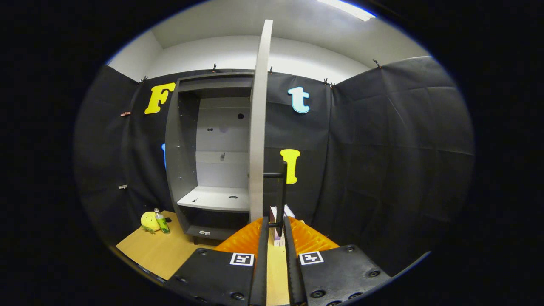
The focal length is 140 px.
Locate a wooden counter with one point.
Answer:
(157, 250)

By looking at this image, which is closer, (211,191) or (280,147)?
(211,191)

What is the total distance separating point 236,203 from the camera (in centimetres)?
56.0

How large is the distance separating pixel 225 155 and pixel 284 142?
465mm

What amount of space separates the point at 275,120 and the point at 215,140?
483mm

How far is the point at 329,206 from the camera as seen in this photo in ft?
3.558

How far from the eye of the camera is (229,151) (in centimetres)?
76.9

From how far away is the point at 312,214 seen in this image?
3.933 ft

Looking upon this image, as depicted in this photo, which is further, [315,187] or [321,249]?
[315,187]

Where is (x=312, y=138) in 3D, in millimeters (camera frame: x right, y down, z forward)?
(304, -189, 1098)

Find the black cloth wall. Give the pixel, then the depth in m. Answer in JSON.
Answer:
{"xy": [382, 161], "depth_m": 0.655}

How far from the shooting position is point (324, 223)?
43.23 inches

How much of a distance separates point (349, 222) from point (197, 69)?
6.131ft

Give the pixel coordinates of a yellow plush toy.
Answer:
[148,222]

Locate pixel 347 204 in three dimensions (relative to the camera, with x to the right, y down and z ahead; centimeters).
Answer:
(55.4, 40.0, 91.0)

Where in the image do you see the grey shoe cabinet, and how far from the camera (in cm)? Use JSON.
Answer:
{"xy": [199, 161], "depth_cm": 74.6}

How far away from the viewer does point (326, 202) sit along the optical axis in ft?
3.595

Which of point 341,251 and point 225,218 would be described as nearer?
point 341,251

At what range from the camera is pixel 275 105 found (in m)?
0.994

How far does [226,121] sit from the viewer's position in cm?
75.8

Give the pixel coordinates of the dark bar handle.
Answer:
[280, 195]

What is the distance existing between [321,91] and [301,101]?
276 millimetres

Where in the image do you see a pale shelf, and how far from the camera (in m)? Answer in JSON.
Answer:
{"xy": [214, 198], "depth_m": 0.592}
